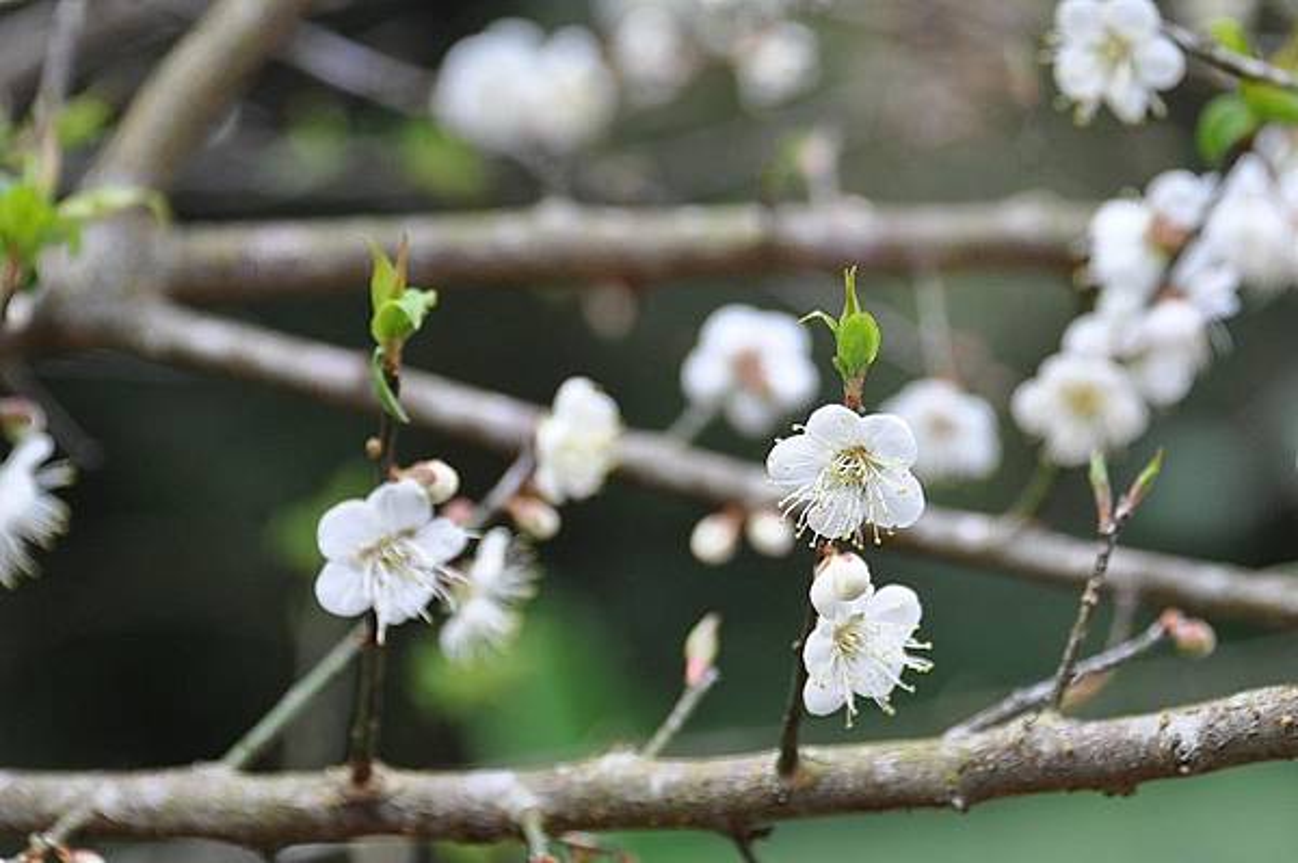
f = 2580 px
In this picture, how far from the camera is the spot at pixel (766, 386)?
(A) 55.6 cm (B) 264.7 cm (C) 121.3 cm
(A)
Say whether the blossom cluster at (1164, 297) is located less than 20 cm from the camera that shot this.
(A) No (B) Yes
(A)
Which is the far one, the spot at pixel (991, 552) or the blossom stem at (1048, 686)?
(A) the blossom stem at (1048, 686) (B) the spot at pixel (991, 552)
(B)
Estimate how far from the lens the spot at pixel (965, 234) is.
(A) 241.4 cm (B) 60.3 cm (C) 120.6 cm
(B)
